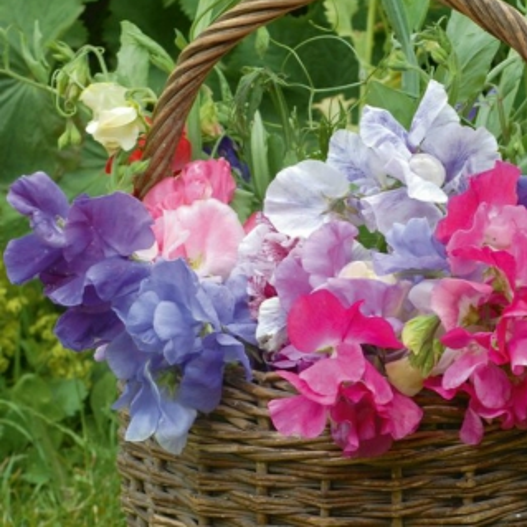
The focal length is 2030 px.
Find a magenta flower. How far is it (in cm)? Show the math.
Pixel: (342, 380)
Opposite edges: (309, 294), (370, 455)
Apparent size = √((370 − 309)² + (455 − 294)²) = 172 px
Actual size ≈ 7.3 cm
Distance = focal length × actual size / apparent size = 2030 × 7.3 / 172 = 86.2 cm
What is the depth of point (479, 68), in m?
1.045
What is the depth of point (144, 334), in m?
0.897
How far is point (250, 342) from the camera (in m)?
0.931
